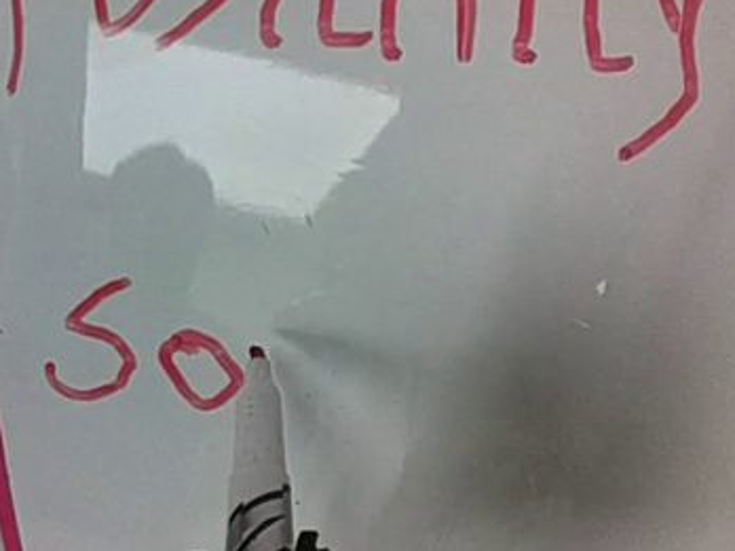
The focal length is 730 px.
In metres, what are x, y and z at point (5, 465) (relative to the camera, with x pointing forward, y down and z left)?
(0.168, 0.051, 0.092)

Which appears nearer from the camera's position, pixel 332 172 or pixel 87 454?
pixel 332 172

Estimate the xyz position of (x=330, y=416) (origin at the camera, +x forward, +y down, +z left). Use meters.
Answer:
(0.152, 0.030, 0.007)

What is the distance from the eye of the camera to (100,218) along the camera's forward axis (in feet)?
0.474

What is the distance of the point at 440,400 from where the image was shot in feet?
0.486

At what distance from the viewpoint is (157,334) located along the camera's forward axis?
151mm

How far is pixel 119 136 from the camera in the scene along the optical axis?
138 millimetres

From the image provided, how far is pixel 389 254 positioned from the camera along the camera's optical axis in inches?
5.51

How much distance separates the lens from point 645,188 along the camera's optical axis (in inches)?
5.14

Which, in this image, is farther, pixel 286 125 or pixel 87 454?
pixel 87 454

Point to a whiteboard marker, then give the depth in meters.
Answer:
[256, 471], 0.109 meters

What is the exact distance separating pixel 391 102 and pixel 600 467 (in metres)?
0.088

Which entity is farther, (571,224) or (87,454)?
(87,454)

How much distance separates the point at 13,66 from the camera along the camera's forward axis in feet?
0.447

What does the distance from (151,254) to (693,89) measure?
11.2 cm

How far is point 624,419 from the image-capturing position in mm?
145

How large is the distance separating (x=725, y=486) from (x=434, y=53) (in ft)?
0.372

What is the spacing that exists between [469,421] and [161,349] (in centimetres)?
6.7
